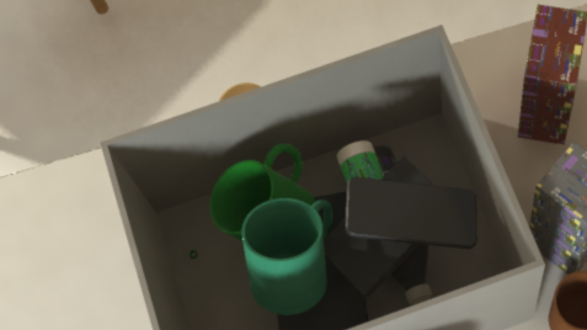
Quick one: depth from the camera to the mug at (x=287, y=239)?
1.3 meters
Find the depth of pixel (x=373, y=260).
1.3 meters
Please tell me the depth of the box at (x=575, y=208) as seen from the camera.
1.2 meters
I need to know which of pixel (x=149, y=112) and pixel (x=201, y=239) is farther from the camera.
Pixel (x=149, y=112)
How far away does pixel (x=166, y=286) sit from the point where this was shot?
1.3 meters
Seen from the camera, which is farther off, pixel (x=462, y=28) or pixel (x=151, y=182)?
Pixel (x=462, y=28)
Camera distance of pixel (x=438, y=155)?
1.5 meters
